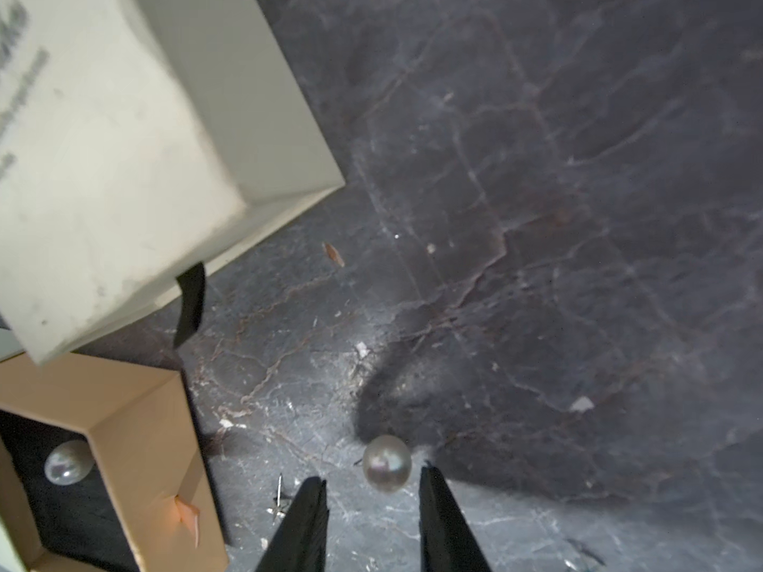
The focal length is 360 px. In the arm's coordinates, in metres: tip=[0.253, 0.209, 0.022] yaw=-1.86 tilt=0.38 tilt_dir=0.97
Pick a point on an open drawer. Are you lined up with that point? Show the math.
Open drawer: at (142, 412)
Spot straight below the gripper: (375, 493)
Error right in the image ≈ -0.073 m
Error up in the image ≈ 0.013 m
Image right, in the arm's axes = (cos(yaw), sin(yaw)) = (cos(-1.86), sin(-1.86)) = (-0.285, -0.958)
Image up, in the arm's axes = (-sin(yaw), cos(yaw)) = (0.958, -0.285)
Move = error right × image right + error up × image up = -0.073 × (-0.285, -0.958) + 0.013 × (0.958, -0.285) = (0.033, 0.066) m
Goal = tip + move = (0.253, 0.209) + (0.033, 0.066) = (0.286, 0.275) m
Distance to move = √(0.033² + 0.066²) = 0.074 m
Lined up (within 0.02 m)? 0.074 ≥ 0.02, so no
